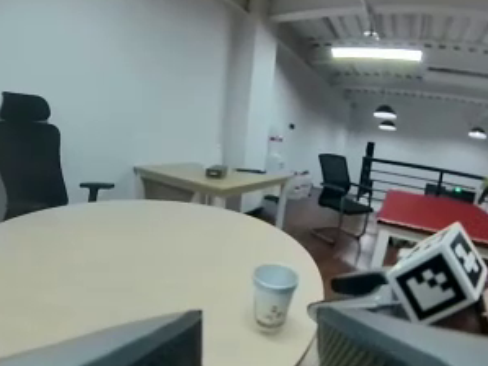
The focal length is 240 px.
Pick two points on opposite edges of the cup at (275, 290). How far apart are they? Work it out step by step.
True span ≈ 10.3 cm
Opposite edges: (275, 265), (275, 329)
Span in the image = 329 − 265 = 64 px
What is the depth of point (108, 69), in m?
1.441
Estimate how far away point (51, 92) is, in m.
1.180
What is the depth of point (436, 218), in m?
1.033
